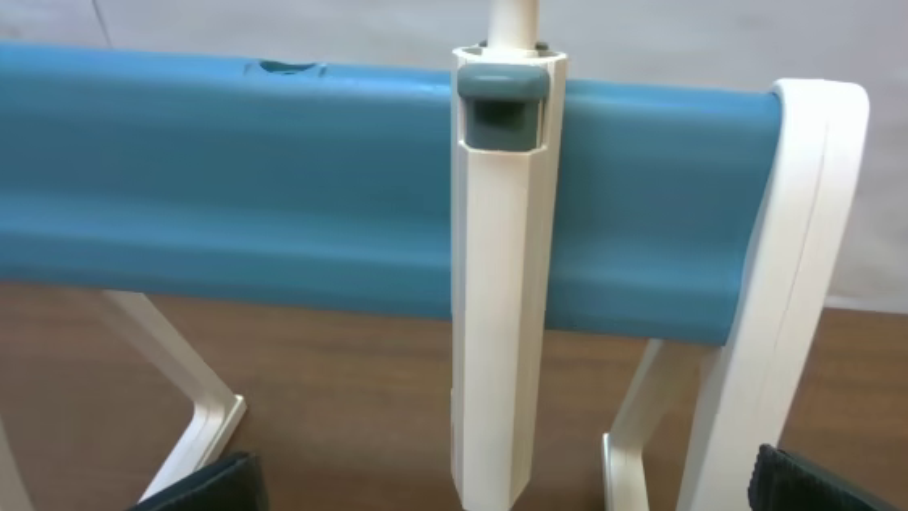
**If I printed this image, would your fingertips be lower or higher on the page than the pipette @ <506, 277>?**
lower

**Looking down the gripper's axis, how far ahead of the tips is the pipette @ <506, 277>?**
48 millimetres

